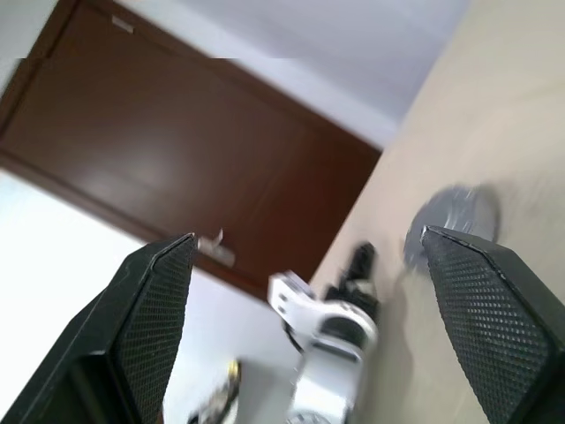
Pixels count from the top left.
1. depth check: point (461, 270) vs point (305, 384), which is farther
Point (305, 384), it's more distant.
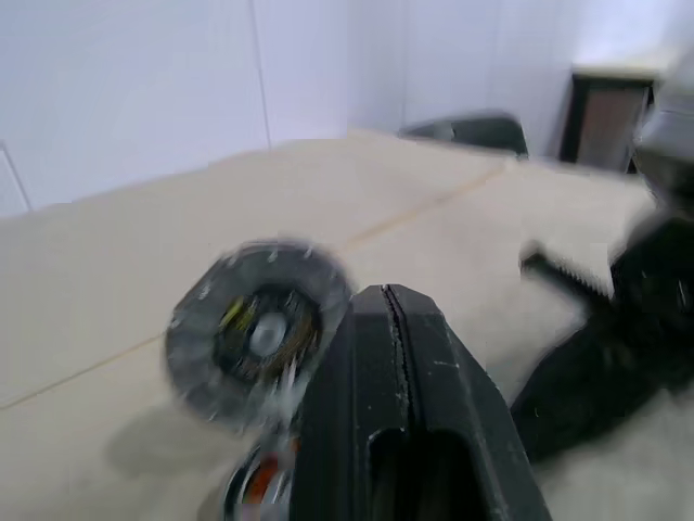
2. depth check: point (570, 350) vs point (97, 456), which is farther
Point (97, 456), it's more distant.
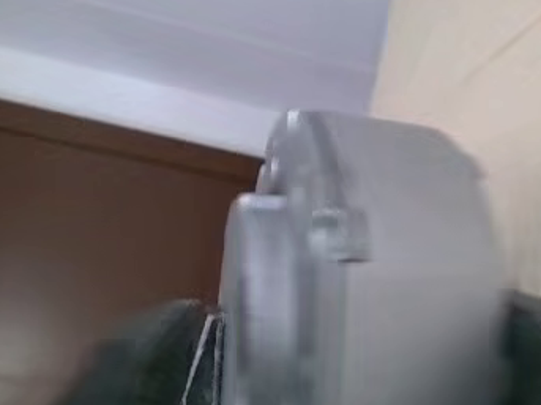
3. depth check: point (134, 386) vs point (188, 311), which is farther
Point (188, 311), it's more distant.
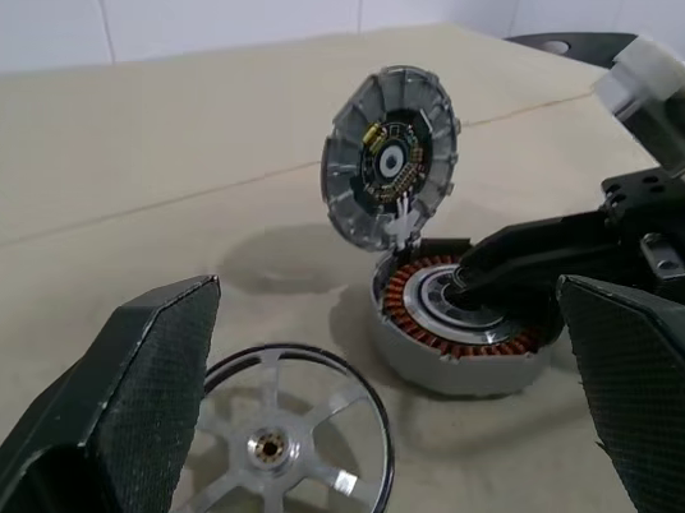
4. depth check: point (267, 269) vs point (601, 285), which is farther
Point (267, 269), it's more distant.
